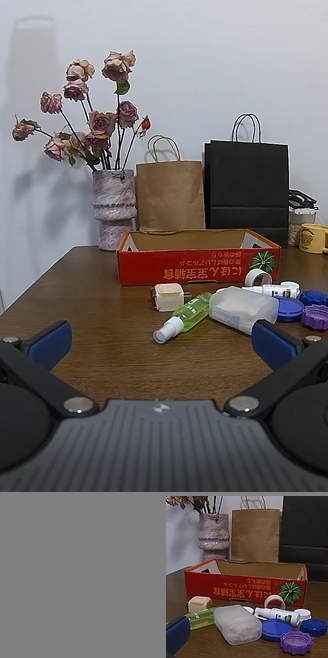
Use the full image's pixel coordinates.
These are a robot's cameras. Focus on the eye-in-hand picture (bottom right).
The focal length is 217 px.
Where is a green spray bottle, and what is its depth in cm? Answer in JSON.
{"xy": [200, 618], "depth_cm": 39.3}
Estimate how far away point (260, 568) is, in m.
0.765
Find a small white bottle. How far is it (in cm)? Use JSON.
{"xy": [279, 614], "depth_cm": 43.3}
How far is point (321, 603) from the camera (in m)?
0.562
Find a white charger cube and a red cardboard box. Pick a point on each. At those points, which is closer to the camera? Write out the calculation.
White charger cube: pixel (199, 603), depth ≈ 45.2 cm
Red cardboard box: pixel (245, 587), depth ≈ 54.7 cm
Compare the depths: 45.2 < 54.7
Closer to the camera: white charger cube
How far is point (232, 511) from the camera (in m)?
0.900
